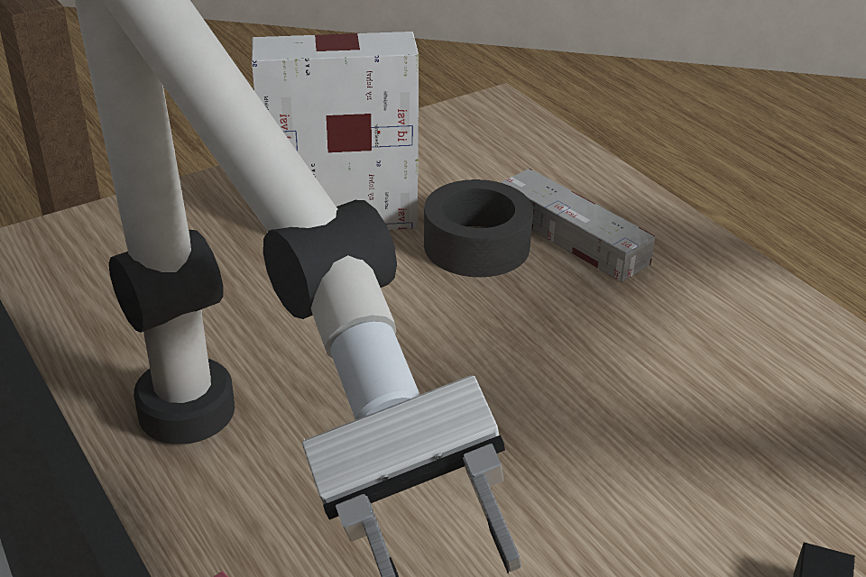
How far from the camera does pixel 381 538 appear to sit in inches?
25.30

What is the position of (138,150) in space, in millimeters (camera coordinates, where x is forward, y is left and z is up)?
(809, 211, 99)

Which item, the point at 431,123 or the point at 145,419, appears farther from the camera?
the point at 431,123

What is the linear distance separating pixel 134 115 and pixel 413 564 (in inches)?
15.34

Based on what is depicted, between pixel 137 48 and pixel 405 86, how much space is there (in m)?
0.41

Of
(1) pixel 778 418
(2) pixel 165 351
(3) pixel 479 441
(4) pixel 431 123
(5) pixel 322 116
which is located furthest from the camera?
(4) pixel 431 123

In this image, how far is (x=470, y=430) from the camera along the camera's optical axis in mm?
669

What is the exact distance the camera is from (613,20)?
3343 mm

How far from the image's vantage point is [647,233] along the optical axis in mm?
1152

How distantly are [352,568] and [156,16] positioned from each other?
42.3cm

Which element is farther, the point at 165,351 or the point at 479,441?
the point at 165,351

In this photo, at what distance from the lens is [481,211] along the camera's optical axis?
1215 millimetres

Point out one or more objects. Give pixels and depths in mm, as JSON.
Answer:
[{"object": "box", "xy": [585, 227], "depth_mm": 1160}]

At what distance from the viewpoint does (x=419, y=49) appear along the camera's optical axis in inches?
135.03

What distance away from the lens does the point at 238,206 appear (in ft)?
4.10

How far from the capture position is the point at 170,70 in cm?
73.6

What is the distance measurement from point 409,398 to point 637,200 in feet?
2.15

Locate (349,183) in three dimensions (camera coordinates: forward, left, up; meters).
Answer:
(1.177, 0.087, 0.110)
